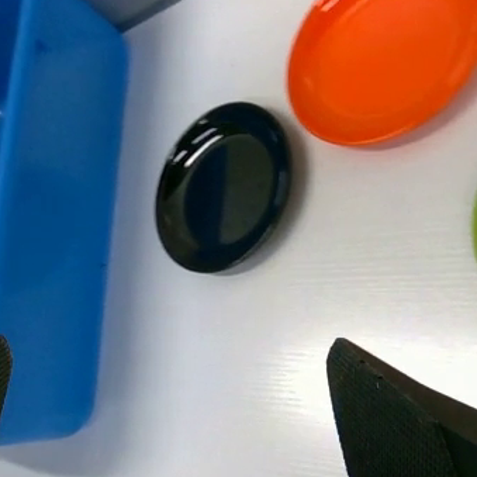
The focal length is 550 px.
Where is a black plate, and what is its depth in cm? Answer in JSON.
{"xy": [224, 185], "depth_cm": 47.8}
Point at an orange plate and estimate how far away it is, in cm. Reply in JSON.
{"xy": [390, 42], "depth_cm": 39.4}
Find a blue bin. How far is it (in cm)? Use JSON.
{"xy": [27, 65], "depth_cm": 48.5}
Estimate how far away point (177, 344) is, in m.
0.492
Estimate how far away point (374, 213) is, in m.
0.385
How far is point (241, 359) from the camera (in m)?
0.441
